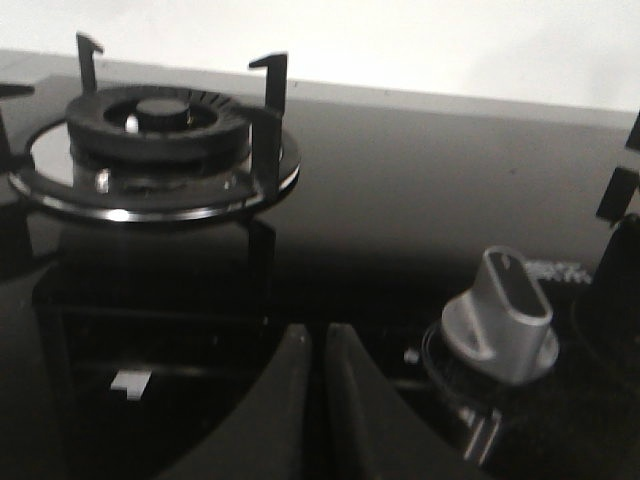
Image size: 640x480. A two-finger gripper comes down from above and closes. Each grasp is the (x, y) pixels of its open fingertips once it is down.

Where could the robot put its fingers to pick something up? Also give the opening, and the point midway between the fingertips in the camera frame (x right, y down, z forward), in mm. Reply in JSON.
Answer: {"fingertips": [[412, 314], [585, 381]], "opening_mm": 66, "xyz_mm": [67, 49, 193]}

